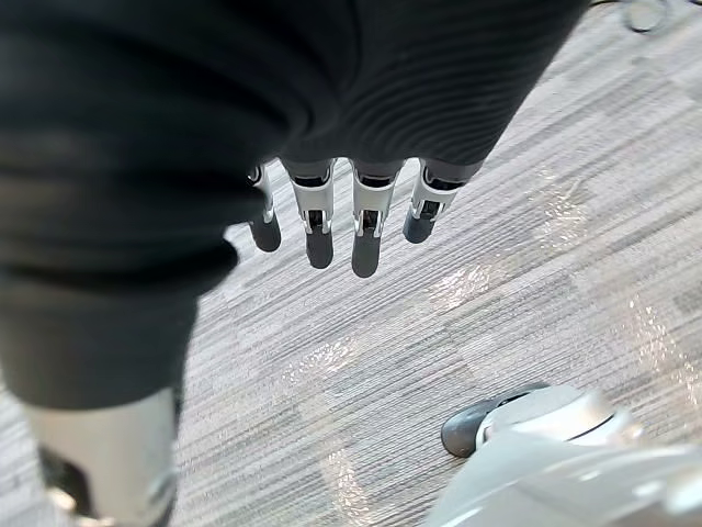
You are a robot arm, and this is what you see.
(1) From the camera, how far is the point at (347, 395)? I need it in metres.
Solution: 0.576
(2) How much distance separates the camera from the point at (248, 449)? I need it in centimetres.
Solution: 61.8
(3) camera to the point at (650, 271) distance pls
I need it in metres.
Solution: 0.466
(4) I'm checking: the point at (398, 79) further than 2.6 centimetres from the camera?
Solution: yes
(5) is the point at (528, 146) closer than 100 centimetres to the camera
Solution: yes
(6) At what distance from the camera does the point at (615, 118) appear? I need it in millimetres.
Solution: 529
